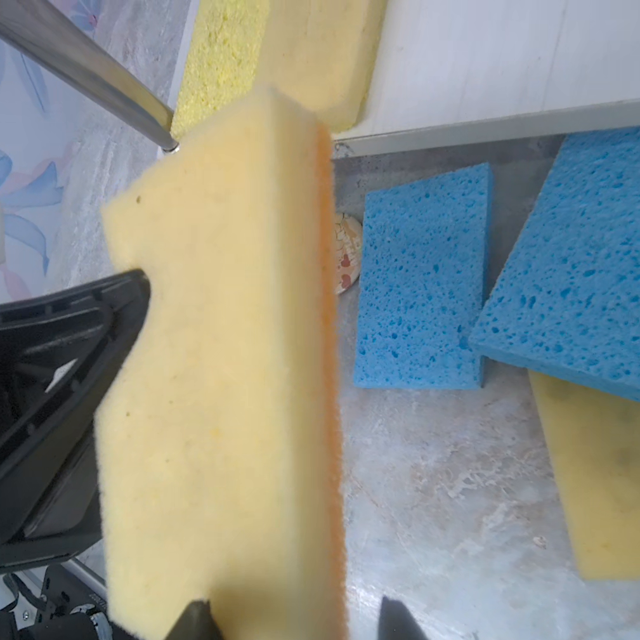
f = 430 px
**Question:** The loose blue sponges never gets reached by a sideways scan starting at the image centre if the scan goes which way, left or right? Format: JSON
**Answer:** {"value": "left"}

**Question:** If I tell someone to run a cable straight from the camera to one object, which needs more cable, the pale yellow sponge or the loose blue sponges? Format: JSON
**Answer:** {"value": "the loose blue sponges"}

**Question:** Answer false or true: in the wrist camera view, the gripper is to the right of the loose blue sponges. Format: JSON
**Answer:** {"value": "false"}

**Question:** Panning which way, left or right, would carry the pale yellow sponge out of view before it ever reaches the centre? Format: JSON
**Answer:** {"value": "right"}

**Question:** Starting from the centre of the picture, which direction leads toward the pale yellow sponge, left or right? Format: JSON
**Answer:** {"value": "left"}

